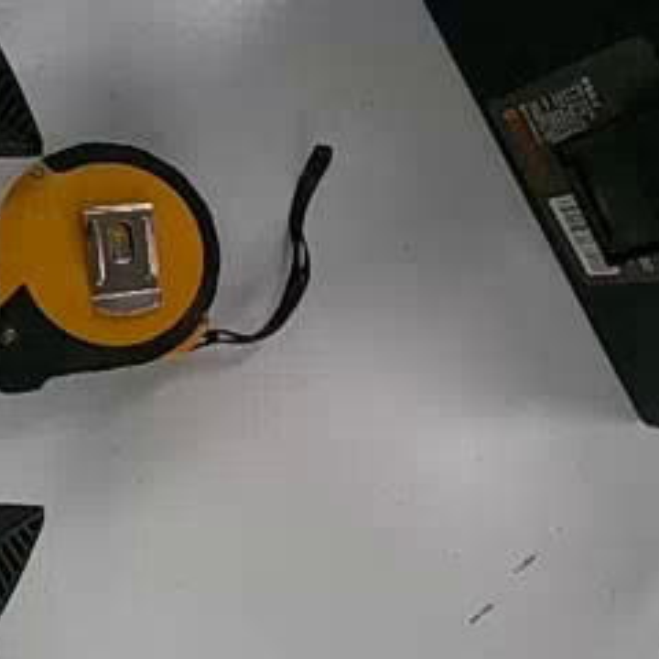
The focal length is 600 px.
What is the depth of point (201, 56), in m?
0.239
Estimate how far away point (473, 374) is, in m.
0.301
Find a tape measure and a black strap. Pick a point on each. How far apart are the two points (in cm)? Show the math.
Tape measure: pixel (97, 245), depth: about 18.4 cm
Black strap: pixel (218, 336), depth: about 22.3 cm
Offset in the image plane: about 4.5 cm
Depth offset = 22.3 - 18.4 = 3.9 cm
Straight-line distance = sqrt(offset in the image plane^2 + depth offset^2) = sqrt(4.5^2 + 3.9^2) = 6.0 cm
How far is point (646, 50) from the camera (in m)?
0.214
